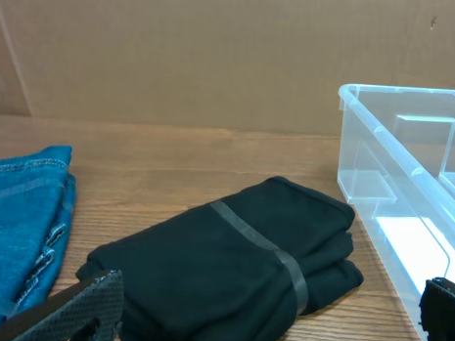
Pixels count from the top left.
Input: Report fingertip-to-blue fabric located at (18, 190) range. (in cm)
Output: Roughly 35.3 cm.
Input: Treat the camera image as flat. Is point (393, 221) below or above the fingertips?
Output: Above.
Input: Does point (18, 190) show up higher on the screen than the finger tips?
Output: Yes.
